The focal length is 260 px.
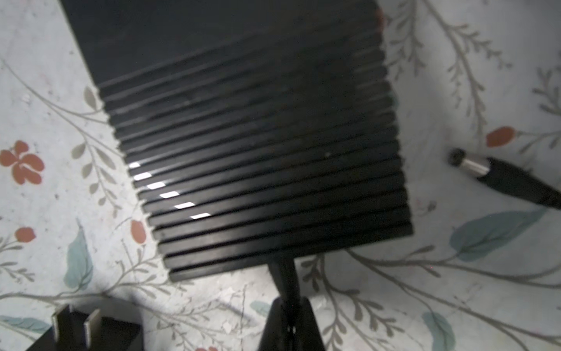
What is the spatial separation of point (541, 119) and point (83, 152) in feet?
0.494

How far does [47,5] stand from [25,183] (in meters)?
0.062

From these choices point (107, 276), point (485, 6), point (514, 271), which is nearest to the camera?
point (485, 6)

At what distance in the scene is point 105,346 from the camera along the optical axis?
0.357ft

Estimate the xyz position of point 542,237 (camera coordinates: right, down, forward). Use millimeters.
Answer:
(89, 19, 85)

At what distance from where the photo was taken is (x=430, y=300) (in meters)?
0.098

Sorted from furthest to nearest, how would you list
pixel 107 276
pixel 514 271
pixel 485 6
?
pixel 107 276 → pixel 514 271 → pixel 485 6

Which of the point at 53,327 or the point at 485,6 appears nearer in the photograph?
the point at 485,6

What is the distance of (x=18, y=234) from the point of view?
112mm

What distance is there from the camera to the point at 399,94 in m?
0.077

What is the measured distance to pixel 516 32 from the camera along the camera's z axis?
68 millimetres

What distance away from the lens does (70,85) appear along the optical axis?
9.0 cm

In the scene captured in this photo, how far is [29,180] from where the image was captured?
0.340ft

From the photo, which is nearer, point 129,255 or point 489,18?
point 489,18

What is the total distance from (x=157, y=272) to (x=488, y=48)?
135 millimetres

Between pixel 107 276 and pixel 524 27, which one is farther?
pixel 107 276

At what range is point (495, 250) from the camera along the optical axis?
0.089 m

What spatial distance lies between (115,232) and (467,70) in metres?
0.133

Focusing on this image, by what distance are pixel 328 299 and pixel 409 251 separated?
0.035 meters

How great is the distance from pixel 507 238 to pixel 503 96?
45mm

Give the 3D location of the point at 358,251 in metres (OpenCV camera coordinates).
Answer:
(0.029, 0.026, 0.095)

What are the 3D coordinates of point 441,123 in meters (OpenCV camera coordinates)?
(0.050, -0.015, 0.078)

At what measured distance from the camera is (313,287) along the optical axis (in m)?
0.102
